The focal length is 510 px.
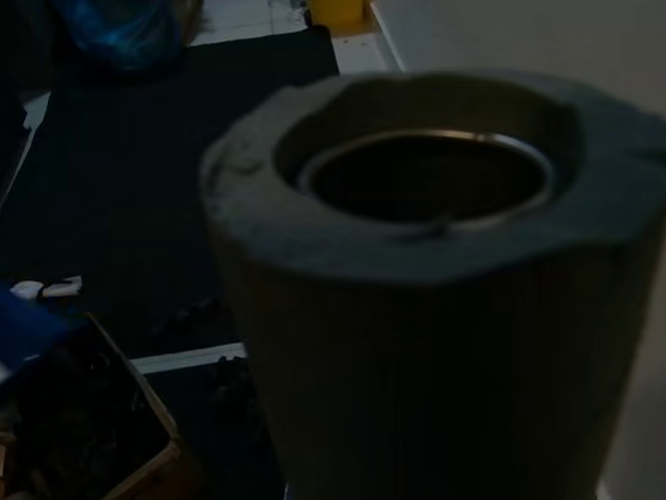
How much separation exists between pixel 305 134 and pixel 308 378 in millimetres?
41

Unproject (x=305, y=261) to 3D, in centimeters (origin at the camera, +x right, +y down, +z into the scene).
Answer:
(-0.3, 0.2, 6.3)

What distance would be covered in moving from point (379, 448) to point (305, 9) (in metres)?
1.992

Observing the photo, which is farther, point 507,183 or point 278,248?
point 507,183

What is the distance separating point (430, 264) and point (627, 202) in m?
0.026

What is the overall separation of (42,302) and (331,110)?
111.4cm

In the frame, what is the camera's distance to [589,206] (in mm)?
62

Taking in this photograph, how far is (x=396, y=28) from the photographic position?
1339 mm

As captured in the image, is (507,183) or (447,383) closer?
(447,383)

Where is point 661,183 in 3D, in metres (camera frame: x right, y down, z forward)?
(0.043, -0.009, 0.065)

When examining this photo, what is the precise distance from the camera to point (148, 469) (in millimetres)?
631

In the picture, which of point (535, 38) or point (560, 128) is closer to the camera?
point (560, 128)

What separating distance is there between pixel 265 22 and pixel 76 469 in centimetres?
157.0

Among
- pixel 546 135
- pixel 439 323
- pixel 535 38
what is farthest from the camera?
pixel 535 38

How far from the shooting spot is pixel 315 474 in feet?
0.279

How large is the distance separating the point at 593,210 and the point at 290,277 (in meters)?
0.038

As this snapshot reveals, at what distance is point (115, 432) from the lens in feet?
2.204

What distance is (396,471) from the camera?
7.7cm

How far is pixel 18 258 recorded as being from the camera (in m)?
1.131

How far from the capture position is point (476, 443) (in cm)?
7.2

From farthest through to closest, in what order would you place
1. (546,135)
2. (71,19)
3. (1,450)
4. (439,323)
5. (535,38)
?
1. (71,19)
2. (1,450)
3. (535,38)
4. (546,135)
5. (439,323)

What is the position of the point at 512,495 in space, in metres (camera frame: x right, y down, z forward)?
(0.028, 0.038, 0.079)

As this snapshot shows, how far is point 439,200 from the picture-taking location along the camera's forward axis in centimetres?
10.0
